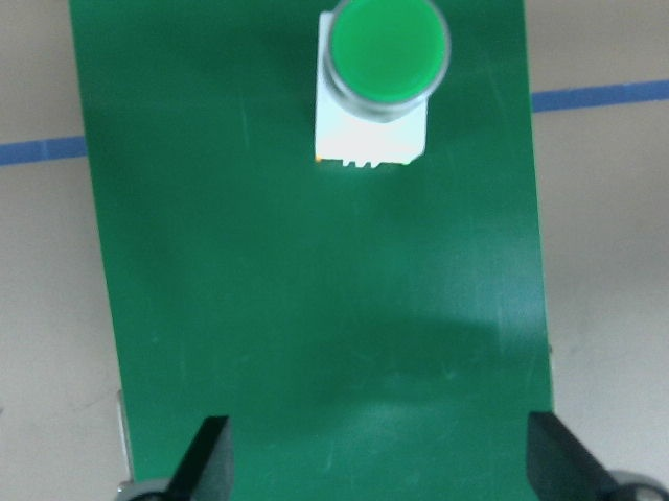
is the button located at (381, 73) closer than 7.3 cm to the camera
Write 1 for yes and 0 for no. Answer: 0
